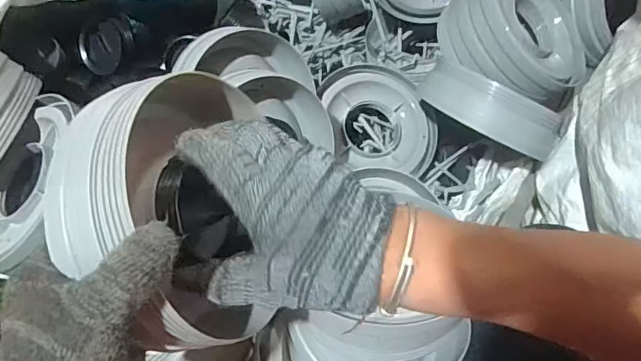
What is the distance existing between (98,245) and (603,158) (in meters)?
0.443

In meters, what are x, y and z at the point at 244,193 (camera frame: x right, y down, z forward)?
(-0.037, 0.007, 0.255)

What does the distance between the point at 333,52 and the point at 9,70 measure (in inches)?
16.01

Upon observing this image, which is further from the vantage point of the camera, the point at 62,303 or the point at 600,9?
the point at 600,9

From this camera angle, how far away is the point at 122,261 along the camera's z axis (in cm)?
21.9

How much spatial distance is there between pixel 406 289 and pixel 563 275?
8.0 centimetres

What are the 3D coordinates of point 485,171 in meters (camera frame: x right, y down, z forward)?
(0.201, -0.011, 0.640)

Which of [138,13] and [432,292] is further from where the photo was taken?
[138,13]

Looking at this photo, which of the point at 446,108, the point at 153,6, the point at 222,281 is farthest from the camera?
the point at 153,6

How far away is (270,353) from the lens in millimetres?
439

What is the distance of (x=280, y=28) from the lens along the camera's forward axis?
0.755 meters

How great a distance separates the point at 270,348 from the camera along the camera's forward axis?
1.442ft

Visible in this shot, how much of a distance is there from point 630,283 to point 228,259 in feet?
0.681

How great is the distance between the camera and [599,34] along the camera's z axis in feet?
2.045

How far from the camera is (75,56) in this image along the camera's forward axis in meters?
0.629

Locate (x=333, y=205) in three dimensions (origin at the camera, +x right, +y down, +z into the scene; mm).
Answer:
(6, 13, 262)

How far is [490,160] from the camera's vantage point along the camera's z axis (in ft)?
2.128

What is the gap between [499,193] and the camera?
611 millimetres

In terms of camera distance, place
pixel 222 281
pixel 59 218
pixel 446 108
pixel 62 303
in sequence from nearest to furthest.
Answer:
pixel 62 303 → pixel 59 218 → pixel 222 281 → pixel 446 108

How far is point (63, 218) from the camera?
0.248 metres

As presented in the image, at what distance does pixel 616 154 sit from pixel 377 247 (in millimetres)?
324

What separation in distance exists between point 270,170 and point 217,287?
7.1 cm

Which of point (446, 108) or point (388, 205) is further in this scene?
point (446, 108)
